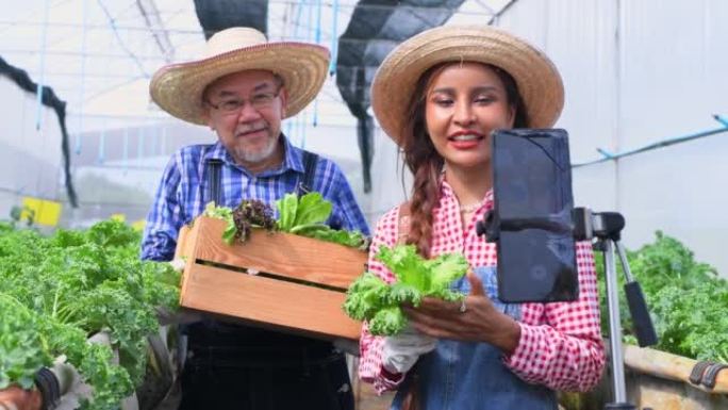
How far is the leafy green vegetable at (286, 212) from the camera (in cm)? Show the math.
Edges: (287, 193), (287, 231)
Physical size ≈ 11.1 cm
Size in pixels = 231 - 193 = 38 px
Focal length ≈ 890 px
Depth = focal length · physical size / size in pixels = 890 · 11.1 / 38 = 260.0 cm
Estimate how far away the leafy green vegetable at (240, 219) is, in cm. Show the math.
Edges: (203, 214), (272, 211)
Physical size ≈ 19.2 cm
Size in pixels = √((272 - 203)² + (214 - 211)²) = 69 px
Depth = focal length · physical size / size in pixels = 890 · 19.2 / 69 = 247.7 cm
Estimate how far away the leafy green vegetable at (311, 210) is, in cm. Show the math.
Edges: (297, 208), (332, 208)
Physical size ≈ 10.4 cm
Size in pixels = 332 - 297 = 35 px
Depth = focal length · physical size / size in pixels = 890 · 10.4 / 35 = 264.5 cm
